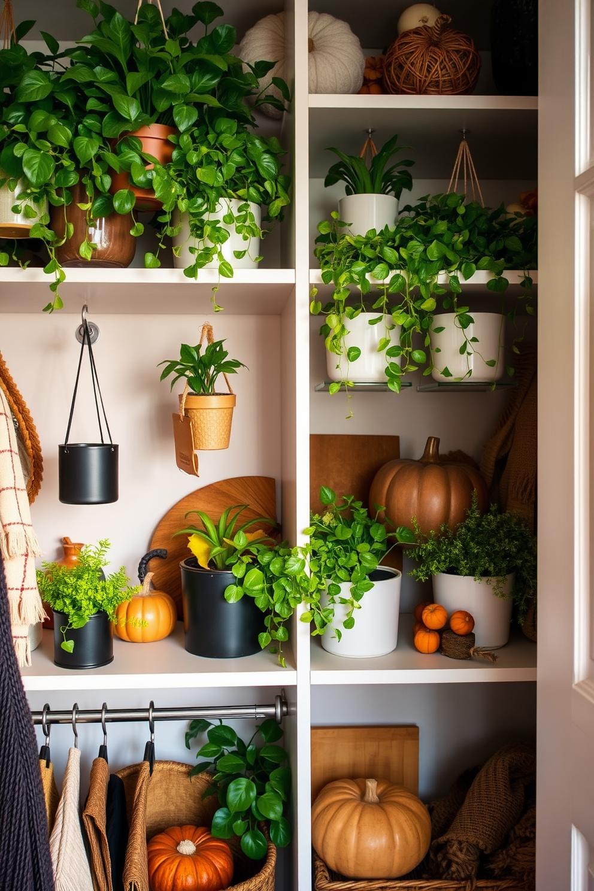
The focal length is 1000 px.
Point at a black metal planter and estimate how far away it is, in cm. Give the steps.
Position in the image: (217, 615)
Endpoints: (182, 560), (242, 655)
Size in the image = sqrt((242 - 182)^2 + (655 - 560)^2) = 112 px
Real size: about 21.7 cm
Depth = focal length * real size / size in the image = 1000 * 21.7 / 112 = 193.8 cm
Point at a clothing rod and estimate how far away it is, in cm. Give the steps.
Position in the image: (163, 714)
Endpoints: (33, 717), (288, 710)
Size in the image = sqrt((288 - 33)^2 + (717 - 710)^2) = 255 px
Real size: about 50.9 cm
Depth = focal length * real size / size in the image = 1000 * 50.9 / 255 = 199.6 cm
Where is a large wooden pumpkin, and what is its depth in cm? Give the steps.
Position in the image: (427, 490)
Endpoints: (369, 491), (486, 489)
Size in the image = sqrt((486 - 369)^2 + (491 - 489)^2) = 117 px
Real size: about 24.3 cm
Depth = focal length * real size / size in the image = 1000 * 24.3 / 117 = 207.7 cm
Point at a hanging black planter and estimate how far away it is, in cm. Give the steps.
Position in the image: (88, 457)
Endpoints: (85, 306), (88, 503)
Size in the image = sqrt((88 - 85)^2 + (503 - 306)^2) = 197 px
Real size: about 38.3 cm
Depth = focal length * real size / size in the image = 1000 * 38.3 / 197 = 194.4 cm
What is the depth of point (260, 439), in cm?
227.6
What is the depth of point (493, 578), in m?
1.964
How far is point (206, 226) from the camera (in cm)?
181.7
